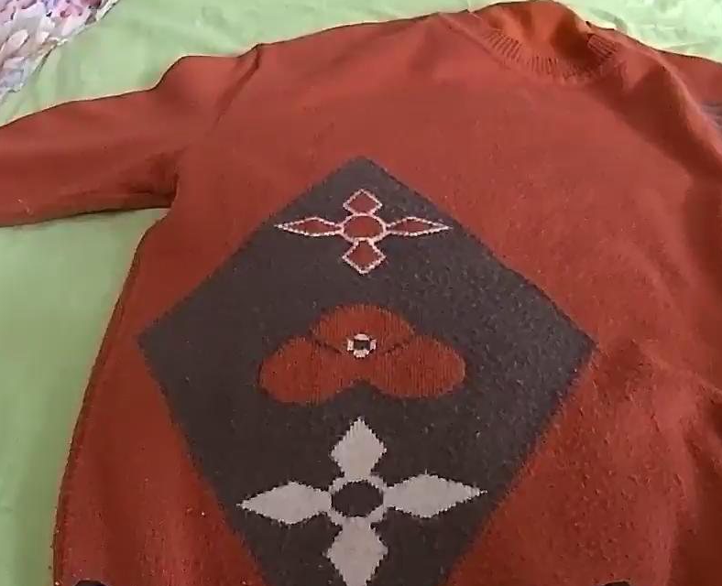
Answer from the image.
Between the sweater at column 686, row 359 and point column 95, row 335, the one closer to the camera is the sweater at column 686, row 359.
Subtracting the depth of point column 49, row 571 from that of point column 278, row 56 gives 260 millimeters.
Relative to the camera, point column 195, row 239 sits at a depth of 256 millimeters.
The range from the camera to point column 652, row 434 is 174 millimeters.
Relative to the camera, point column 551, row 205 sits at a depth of 271 millimeters.
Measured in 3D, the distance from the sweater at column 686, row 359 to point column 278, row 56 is 355 millimeters.
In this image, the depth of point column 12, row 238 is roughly 300 millimeters.
